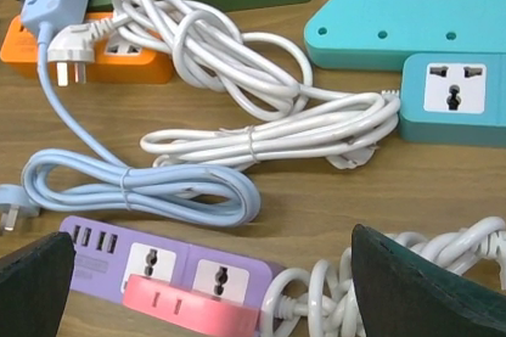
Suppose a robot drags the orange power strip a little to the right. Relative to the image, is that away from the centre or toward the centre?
toward the centre

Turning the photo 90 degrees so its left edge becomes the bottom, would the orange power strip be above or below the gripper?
below

